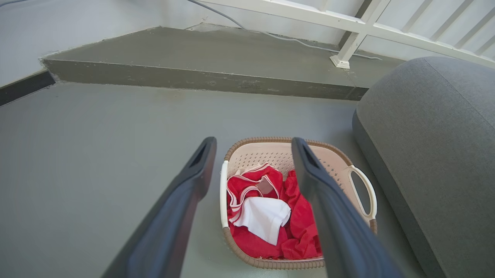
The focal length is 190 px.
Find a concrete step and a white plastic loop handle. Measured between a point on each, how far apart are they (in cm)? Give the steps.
Concrete step: at (207, 57), depth ≈ 62.7 cm
White plastic loop handle: at (351, 169), depth ≈ 40.1 cm
Gap across the image ≈ 48.6 cm
Depth gap = 62.7 − 40.1 = 22.6 cm
Straight-line distance = √(gap across the image² + depth gap²) = √(48.6² + 22.6²) = 53.6 cm
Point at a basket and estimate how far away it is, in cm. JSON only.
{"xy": [258, 150], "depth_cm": 40.1}
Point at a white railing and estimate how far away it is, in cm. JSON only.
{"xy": [363, 26], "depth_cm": 67.4}
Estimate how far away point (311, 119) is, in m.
0.66
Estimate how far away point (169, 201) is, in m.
0.07
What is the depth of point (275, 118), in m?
0.63
